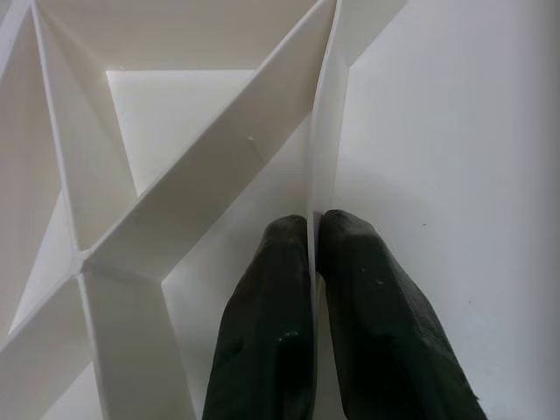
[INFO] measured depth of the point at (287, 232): 0.08 meters.
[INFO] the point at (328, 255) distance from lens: 0.08 meters.
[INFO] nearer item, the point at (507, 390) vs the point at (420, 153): The point at (507, 390).
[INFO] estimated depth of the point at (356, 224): 0.08 meters.
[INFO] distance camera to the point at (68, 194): 0.10 meters.
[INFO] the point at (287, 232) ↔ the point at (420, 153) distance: 0.06 meters.
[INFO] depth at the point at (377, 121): 0.12 meters.
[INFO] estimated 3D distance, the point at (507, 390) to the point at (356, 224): 0.06 meters.
